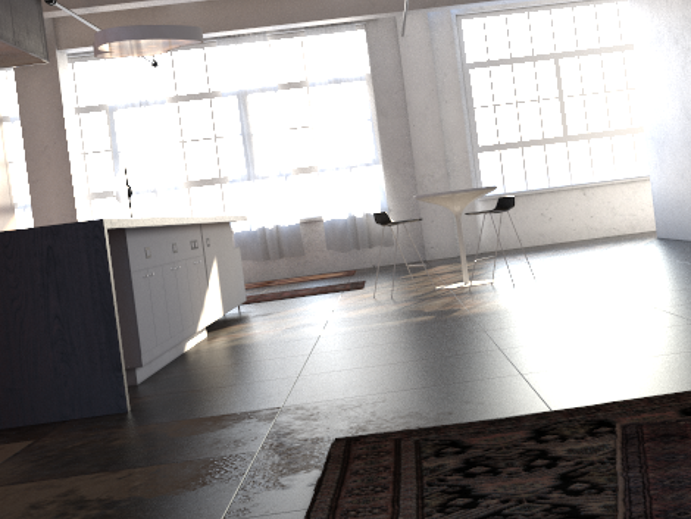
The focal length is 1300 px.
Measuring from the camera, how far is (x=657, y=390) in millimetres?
4985

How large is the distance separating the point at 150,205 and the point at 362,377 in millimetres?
13991

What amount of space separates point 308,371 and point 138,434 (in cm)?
167

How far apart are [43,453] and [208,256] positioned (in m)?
5.42

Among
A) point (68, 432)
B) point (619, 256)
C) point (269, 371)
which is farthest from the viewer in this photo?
point (619, 256)

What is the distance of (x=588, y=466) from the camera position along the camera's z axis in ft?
12.2

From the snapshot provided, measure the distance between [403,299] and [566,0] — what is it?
9696 millimetres

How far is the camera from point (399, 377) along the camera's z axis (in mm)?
6484

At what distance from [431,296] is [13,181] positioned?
1044cm

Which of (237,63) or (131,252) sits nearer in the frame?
(131,252)

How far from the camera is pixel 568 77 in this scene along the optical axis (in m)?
20.4

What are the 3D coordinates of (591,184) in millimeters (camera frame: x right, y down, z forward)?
(3879, -1182, 20254)

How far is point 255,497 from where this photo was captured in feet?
13.4

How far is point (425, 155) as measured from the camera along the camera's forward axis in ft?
65.8

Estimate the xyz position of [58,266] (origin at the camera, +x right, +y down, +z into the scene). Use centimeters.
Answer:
(-140, 3, 658)

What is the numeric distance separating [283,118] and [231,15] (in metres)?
3.02

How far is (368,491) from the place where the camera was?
3813 mm

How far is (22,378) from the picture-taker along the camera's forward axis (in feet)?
21.7

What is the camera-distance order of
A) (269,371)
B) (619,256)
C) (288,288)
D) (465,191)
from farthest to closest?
(288,288)
(619,256)
(465,191)
(269,371)

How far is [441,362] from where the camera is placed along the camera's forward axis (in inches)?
270

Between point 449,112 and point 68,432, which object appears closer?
point 68,432

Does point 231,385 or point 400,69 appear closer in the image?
point 231,385

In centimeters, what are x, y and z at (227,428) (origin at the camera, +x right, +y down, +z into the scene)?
(-49, 71, 558)
